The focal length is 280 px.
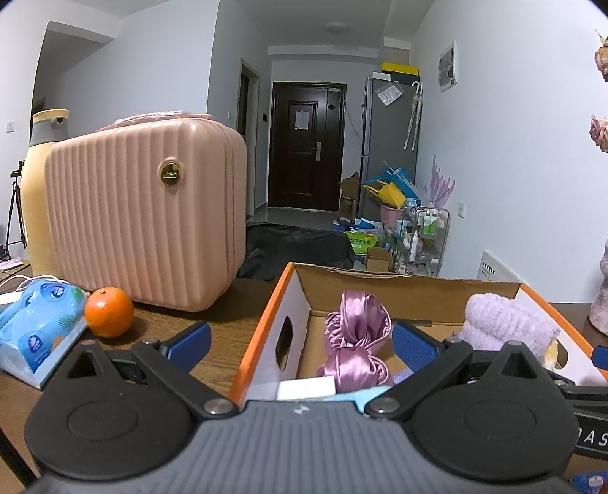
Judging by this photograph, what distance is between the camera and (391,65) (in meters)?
2.445

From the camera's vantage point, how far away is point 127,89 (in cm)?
219.2

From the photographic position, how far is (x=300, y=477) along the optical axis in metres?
0.039

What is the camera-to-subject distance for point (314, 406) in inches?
2.36

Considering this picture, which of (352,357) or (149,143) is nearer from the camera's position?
(352,357)

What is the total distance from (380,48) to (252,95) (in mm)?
1942

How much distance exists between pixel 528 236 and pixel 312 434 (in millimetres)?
1213

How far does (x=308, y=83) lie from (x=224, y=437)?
4861mm

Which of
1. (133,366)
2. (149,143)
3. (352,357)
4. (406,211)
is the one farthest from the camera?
(406,211)

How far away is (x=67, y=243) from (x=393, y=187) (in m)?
2.440

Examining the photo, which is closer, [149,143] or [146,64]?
[149,143]

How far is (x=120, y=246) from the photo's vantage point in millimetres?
304

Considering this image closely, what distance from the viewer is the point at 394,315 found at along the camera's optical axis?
1.151ft

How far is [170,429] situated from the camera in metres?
0.047

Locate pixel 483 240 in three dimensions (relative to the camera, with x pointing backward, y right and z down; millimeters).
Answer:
(-1254, 937, -68)

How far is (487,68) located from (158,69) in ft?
9.123

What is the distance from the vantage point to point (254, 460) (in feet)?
0.139

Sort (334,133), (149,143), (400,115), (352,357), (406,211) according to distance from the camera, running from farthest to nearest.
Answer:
(334,133) → (400,115) → (406,211) → (149,143) → (352,357)

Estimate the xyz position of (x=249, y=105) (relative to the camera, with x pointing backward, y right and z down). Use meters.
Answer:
(-3.578, -0.741, -2.086)

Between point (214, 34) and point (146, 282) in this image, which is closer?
point (146, 282)

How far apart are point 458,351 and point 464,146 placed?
1857 mm

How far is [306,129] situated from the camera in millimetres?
4320

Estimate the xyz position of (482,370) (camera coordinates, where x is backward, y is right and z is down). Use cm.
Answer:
(-8.1, 6.5, 4.2)
